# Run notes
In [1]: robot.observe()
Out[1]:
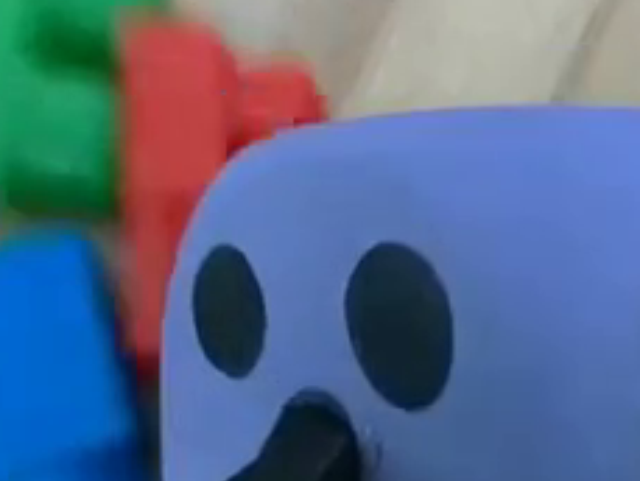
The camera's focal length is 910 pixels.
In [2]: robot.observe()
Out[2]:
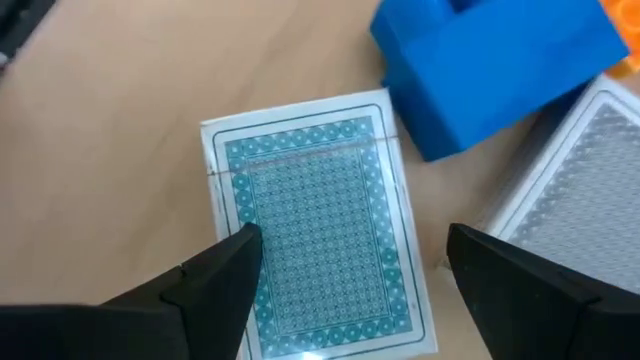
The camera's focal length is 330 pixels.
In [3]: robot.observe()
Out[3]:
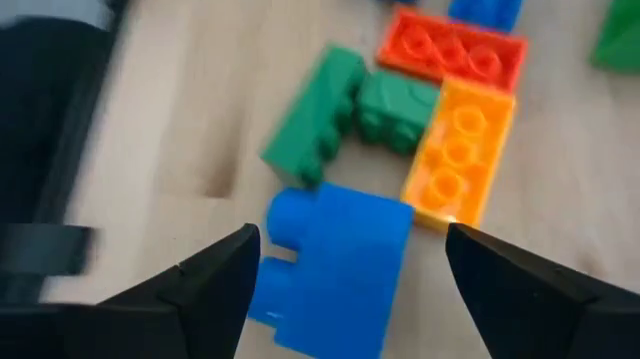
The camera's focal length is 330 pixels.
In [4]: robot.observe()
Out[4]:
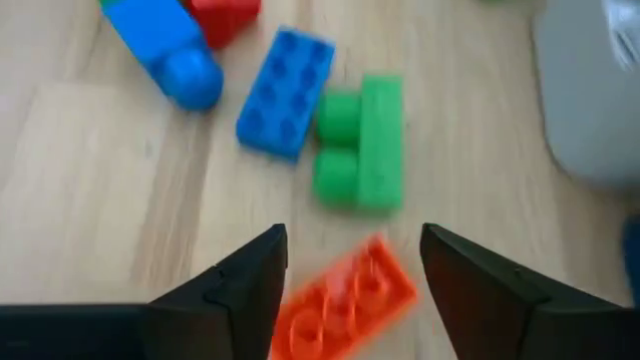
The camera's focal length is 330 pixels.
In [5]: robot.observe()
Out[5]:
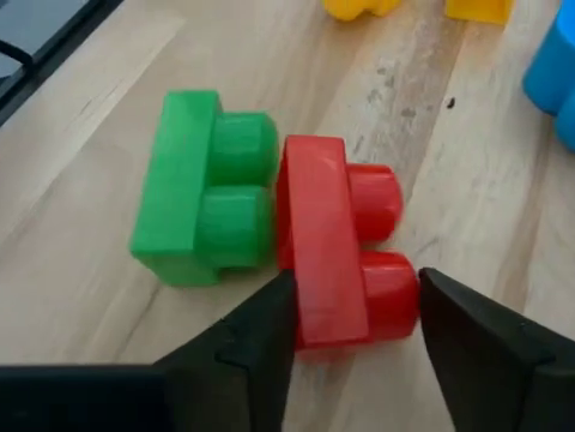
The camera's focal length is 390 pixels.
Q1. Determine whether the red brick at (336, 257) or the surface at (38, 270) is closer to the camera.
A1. The red brick at (336, 257)

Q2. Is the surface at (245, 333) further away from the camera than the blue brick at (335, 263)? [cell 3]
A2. Yes

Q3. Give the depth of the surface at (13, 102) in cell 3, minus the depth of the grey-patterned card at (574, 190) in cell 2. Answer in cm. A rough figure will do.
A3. 9 cm

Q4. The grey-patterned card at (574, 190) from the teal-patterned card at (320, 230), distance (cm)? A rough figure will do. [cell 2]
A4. 10 cm

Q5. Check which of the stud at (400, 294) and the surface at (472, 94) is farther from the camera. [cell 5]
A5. The surface at (472, 94)

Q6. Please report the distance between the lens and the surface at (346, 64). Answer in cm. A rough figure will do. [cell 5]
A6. 18 cm

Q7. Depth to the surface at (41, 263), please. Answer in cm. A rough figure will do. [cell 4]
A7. 15 cm

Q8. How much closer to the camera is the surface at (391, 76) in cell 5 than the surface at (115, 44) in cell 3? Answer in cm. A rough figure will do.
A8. 4 cm

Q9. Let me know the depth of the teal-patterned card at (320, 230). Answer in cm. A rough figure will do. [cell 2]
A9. 11 cm

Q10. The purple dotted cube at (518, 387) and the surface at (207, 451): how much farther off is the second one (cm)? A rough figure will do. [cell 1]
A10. 3 cm

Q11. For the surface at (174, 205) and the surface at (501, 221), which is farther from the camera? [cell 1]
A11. The surface at (174, 205)

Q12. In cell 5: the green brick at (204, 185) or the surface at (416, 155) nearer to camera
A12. The green brick at (204, 185)

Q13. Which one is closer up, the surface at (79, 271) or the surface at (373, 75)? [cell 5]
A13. The surface at (79, 271)

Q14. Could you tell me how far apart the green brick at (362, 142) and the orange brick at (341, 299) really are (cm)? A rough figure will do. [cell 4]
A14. 7 cm

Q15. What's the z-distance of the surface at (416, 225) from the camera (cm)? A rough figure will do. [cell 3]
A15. 15 cm

